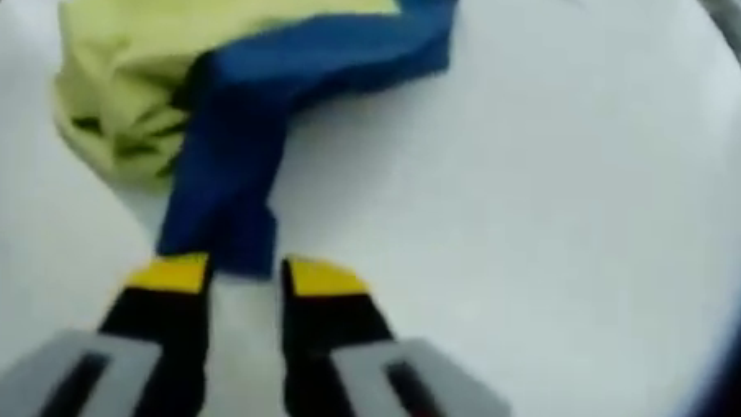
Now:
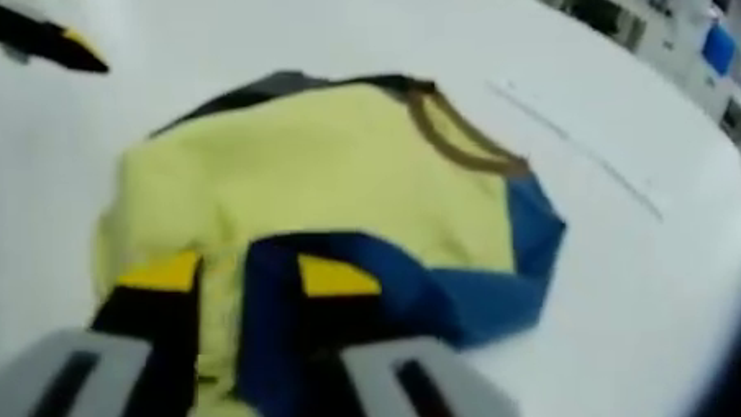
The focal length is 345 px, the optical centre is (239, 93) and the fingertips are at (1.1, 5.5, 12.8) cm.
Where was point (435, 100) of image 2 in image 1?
out of view
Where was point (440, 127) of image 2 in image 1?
out of view
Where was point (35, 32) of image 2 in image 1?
out of view
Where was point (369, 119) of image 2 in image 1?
out of view
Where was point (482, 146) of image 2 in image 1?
out of view
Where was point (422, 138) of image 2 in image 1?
out of view
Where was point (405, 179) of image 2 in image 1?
[293, 0]
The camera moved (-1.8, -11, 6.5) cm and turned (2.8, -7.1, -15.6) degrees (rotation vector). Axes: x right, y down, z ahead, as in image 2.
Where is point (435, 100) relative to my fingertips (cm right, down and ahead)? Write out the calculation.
Match in image 1: out of view, so can't triangulate
Depth ≈ 29.8 cm
Right of the camera ≈ 19.1 cm
Down from the camera ≈ 0.7 cm
From the fingertips = (right, down, depth) − fingertips = (19.1, 0.7, 29.8) − (1.1, 5.5, 12.8) = (18.0, -4.8, 17.0) cm
If I closed now, would that point be between the fingertips? no
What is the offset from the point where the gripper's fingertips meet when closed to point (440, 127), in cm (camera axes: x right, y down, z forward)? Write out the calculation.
Match in image 1: out of view, so can't triangulate
Depth ≈ 26.9 cm
Right of the camera ≈ 17.9 cm
Down from the camera ≈ 3.0 cm
From the fingertips = (right, down, depth) − fingertips = (17.9, 3.0, 26.9) − (1.1, 5.5, 12.8) = (16.8, -2.5, 14.1) cm
If I closed now, would that point be between the fingertips? no
